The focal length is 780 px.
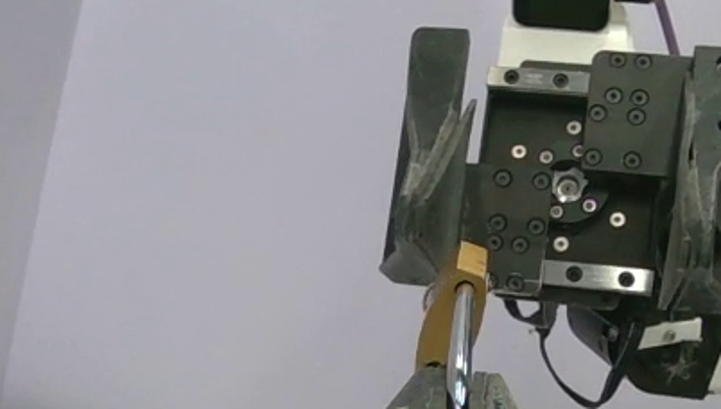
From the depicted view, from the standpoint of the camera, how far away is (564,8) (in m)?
0.322

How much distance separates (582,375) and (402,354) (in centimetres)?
20.0

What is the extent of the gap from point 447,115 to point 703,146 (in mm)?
88

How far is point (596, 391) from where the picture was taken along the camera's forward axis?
0.807 meters

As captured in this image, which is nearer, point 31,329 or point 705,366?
point 705,366

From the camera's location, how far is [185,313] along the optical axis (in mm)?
916

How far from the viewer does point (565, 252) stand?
0.295m

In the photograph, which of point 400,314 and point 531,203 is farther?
point 400,314

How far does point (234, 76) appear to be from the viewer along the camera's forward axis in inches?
34.68

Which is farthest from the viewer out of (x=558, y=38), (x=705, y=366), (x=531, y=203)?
(x=705, y=366)

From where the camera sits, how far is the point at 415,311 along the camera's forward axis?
2.798 ft

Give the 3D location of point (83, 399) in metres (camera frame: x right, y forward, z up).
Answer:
(-0.320, 0.953, -0.231)

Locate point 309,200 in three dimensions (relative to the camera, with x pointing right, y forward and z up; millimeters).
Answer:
(-52, 872, 3)

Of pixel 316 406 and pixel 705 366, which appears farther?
pixel 316 406

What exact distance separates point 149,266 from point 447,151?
28.41 inches

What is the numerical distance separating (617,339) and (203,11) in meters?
0.648

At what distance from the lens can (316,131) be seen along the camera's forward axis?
34.06 inches

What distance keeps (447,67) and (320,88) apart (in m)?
0.569

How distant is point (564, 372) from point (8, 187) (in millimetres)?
615

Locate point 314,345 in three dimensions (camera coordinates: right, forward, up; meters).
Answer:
(-0.049, 0.884, -0.159)

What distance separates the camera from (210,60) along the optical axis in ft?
2.904

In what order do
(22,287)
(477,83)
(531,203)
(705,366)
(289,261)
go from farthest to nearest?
(22,287)
(289,261)
(477,83)
(705,366)
(531,203)

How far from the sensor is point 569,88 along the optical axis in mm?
304
